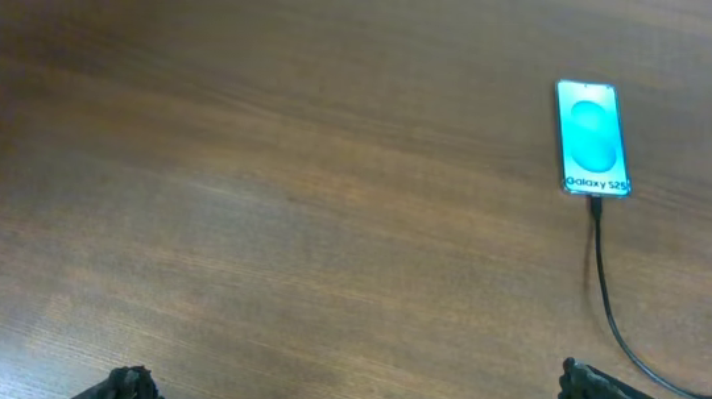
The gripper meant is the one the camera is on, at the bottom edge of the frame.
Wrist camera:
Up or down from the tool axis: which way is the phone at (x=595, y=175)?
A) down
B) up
A
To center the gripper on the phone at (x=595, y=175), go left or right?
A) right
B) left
A
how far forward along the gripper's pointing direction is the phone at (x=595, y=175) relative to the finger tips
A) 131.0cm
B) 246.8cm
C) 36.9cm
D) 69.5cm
C
